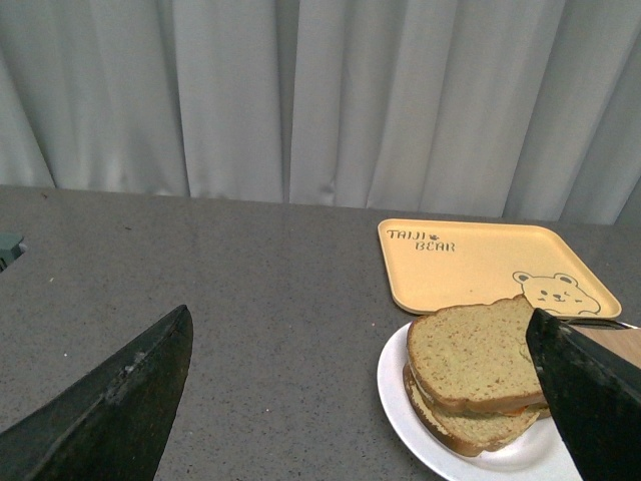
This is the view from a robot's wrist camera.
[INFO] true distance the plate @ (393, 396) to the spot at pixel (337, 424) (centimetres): 6
